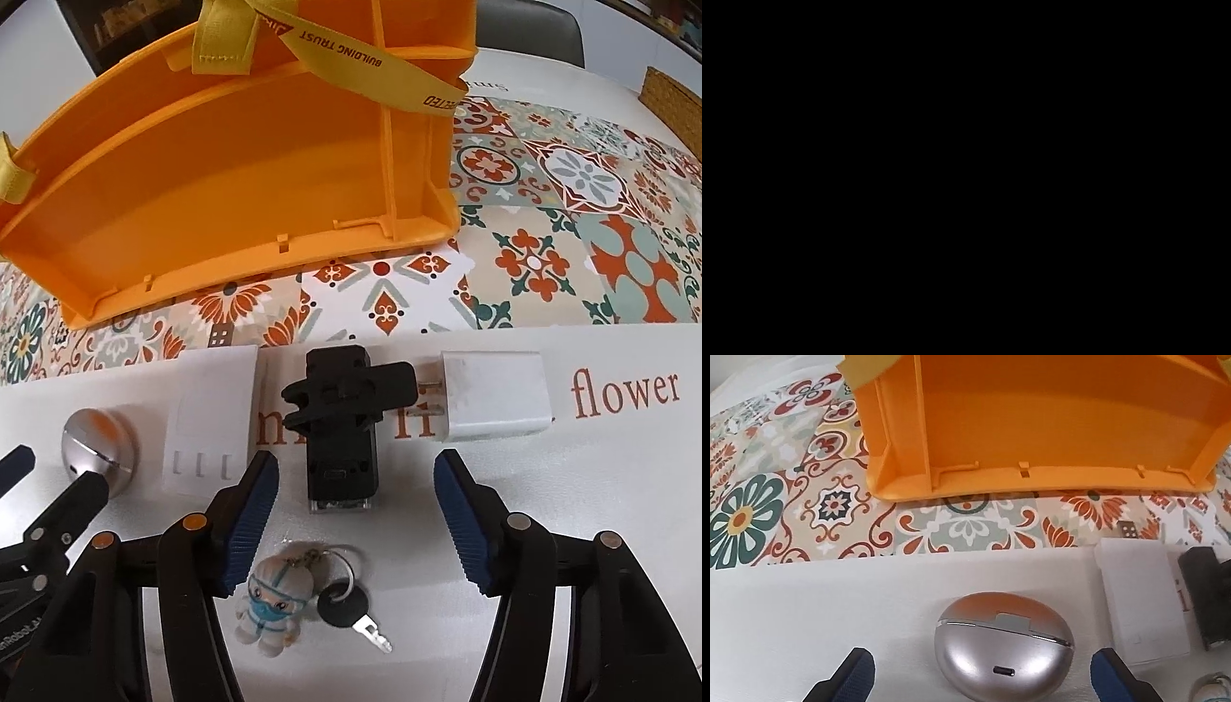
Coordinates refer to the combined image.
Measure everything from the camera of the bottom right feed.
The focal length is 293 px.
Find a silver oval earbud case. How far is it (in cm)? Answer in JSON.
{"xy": [1004, 653], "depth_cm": 11.6}
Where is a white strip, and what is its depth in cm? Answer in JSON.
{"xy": [795, 629], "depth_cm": 14.0}
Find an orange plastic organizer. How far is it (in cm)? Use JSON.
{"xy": [1033, 401], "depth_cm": 13.4}
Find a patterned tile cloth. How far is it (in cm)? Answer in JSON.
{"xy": [748, 496], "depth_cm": 18.3}
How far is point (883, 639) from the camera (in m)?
0.14
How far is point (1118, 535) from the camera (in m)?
0.18
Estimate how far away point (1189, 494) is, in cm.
21.0
